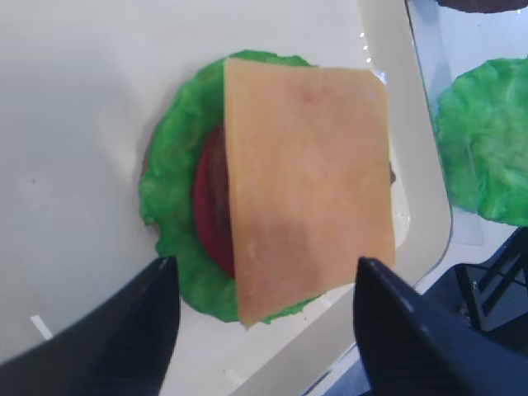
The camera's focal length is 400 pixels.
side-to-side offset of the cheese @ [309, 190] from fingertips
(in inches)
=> Right 0.6 inches
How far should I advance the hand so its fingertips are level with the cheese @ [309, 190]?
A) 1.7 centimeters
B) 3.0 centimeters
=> B) 3.0 centimeters
